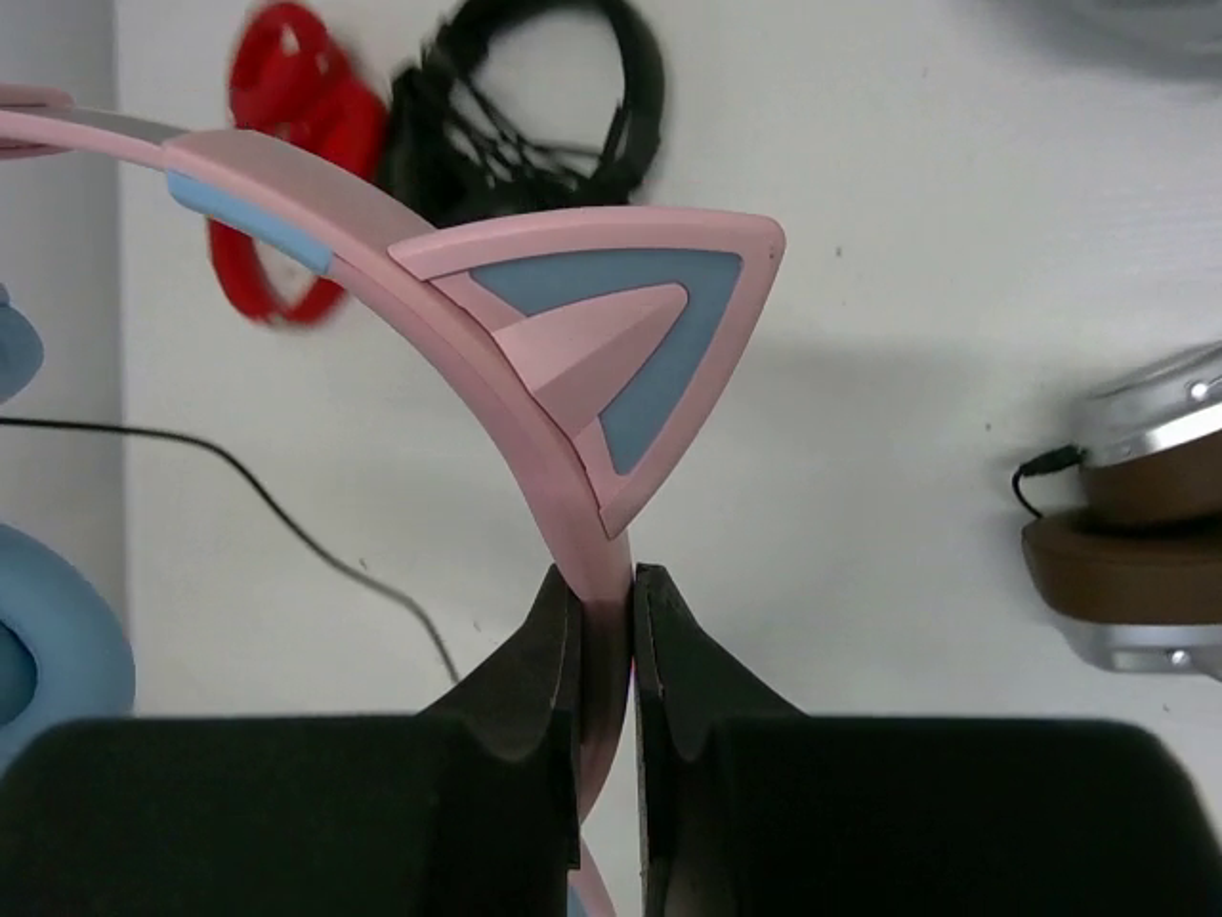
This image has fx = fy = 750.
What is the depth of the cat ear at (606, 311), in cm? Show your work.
Real span: about 3.6 cm
Edges: (522, 377), (730, 215)
Apparent span = sqrt((730 - 522)^2 + (377 - 215)^2) = 264 px
Depth = focal length * real span / apparent span = 750 * 3.6 / 264 = 10.2 cm
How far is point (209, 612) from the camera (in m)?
0.626
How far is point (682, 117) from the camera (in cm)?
38.7
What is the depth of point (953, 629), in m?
0.334
